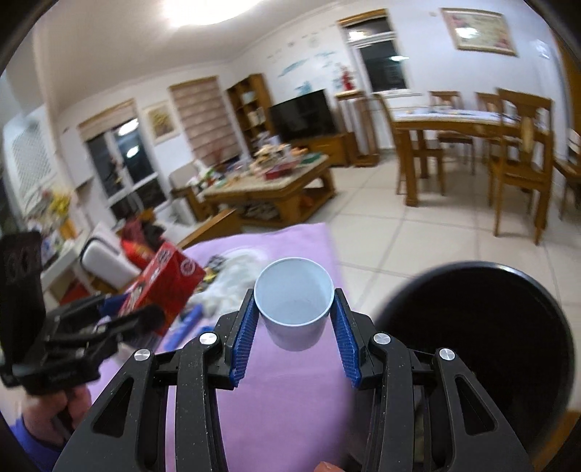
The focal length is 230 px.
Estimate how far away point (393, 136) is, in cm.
176.8
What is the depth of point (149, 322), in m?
0.137
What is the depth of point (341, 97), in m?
2.514
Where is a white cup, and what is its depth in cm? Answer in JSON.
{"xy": [293, 291], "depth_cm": 13.2}
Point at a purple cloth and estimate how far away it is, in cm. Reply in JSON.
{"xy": [287, 416], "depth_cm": 17.1}
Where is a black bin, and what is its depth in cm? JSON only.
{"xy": [475, 307], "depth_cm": 23.2}
